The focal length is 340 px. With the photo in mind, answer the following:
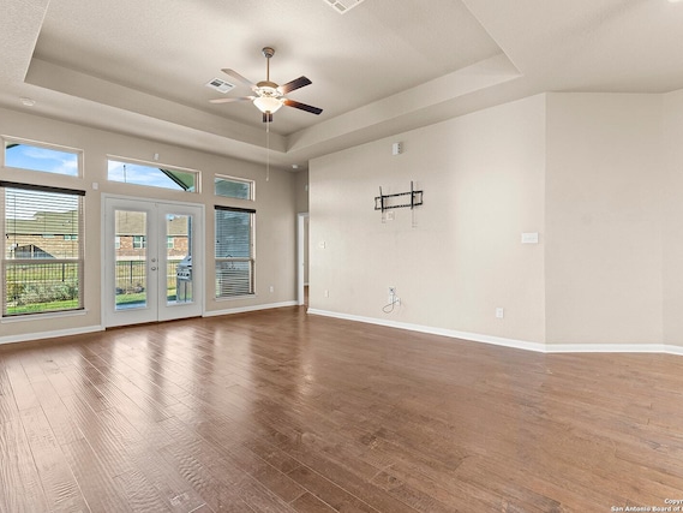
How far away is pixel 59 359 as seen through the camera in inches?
147

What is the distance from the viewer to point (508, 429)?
2319mm

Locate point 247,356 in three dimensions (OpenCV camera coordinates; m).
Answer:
(-1.10, 1.16, 3.94)

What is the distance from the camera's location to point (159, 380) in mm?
3145

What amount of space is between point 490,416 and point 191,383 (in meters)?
2.50

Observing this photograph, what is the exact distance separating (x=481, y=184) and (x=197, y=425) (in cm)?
432

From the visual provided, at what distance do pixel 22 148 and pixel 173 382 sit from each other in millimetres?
4197

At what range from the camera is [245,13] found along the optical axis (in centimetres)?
316

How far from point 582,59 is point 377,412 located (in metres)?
3.89

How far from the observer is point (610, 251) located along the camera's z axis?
4217 mm

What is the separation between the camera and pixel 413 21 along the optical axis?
332cm

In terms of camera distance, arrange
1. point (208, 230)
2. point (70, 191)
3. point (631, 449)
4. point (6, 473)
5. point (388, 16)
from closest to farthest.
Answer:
point (6, 473), point (631, 449), point (388, 16), point (70, 191), point (208, 230)

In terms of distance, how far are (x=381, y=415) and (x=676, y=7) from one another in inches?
154

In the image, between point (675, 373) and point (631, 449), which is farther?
point (675, 373)

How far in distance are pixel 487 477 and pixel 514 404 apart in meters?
1.07

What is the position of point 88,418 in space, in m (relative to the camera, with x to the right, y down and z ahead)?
(-1.81, 1.16, 2.38)

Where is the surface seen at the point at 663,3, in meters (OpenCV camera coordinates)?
(2.49, -1.96, 2.73)

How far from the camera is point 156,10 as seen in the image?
3.08 meters

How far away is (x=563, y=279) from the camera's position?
4.24 metres

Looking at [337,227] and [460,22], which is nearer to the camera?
[460,22]

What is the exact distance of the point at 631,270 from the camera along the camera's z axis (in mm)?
4213

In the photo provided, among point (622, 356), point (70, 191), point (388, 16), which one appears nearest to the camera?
point (388, 16)

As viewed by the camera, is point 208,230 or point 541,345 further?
point 208,230
